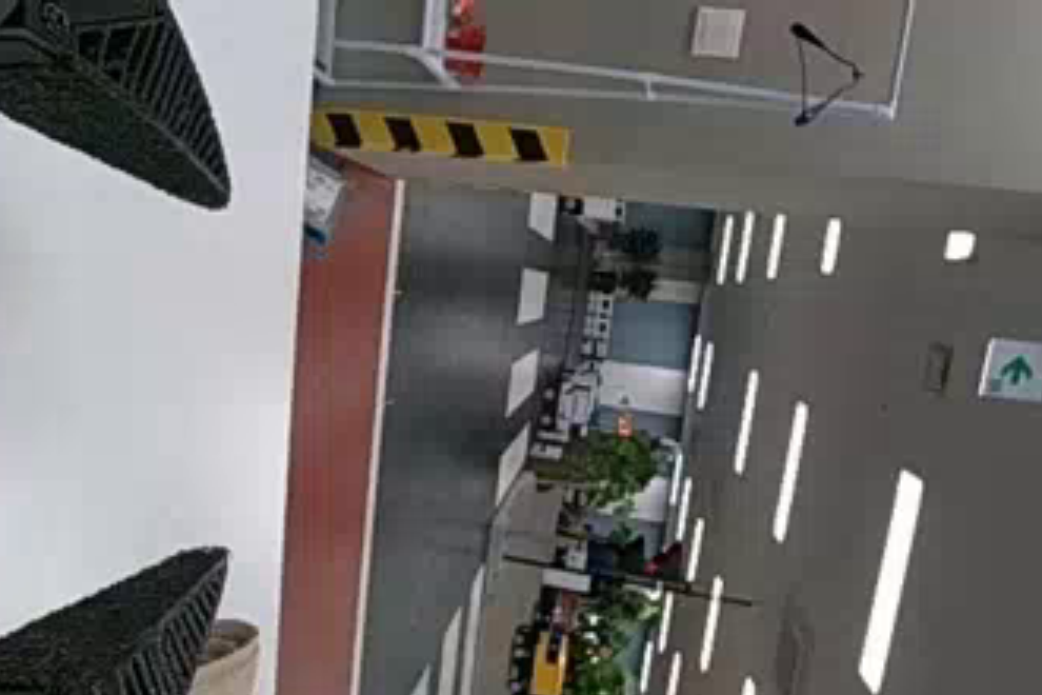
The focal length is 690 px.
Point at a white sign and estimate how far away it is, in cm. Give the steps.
Pixel: (1018, 371)
Edges: (1014, 401), (1020, 341)
Apparent size = sqrt((1020 - 1014)^2 + (401 - 341)^2) = 60 px
Actual size: about 22.9 cm
Depth = focal length * actual size / apparent size = 690 * 22.9 / 60 = 263.3 cm
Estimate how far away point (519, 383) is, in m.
7.23
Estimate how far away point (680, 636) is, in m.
9.94
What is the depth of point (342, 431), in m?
2.85
